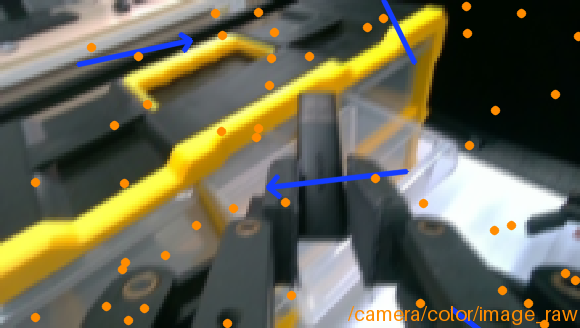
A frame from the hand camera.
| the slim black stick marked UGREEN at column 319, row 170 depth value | 94 millimetres. |
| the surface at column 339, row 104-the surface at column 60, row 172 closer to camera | The surface at column 60, row 172. |
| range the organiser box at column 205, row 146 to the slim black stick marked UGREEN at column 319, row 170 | 87 millimetres. |
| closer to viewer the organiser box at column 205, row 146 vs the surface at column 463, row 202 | The organiser box at column 205, row 146. |
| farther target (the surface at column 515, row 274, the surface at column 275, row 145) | The surface at column 515, row 274. |
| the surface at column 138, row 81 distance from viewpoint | 241 millimetres. |
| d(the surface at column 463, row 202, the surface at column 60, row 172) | 513 millimetres. |
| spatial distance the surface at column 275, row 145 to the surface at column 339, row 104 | 60 millimetres. |
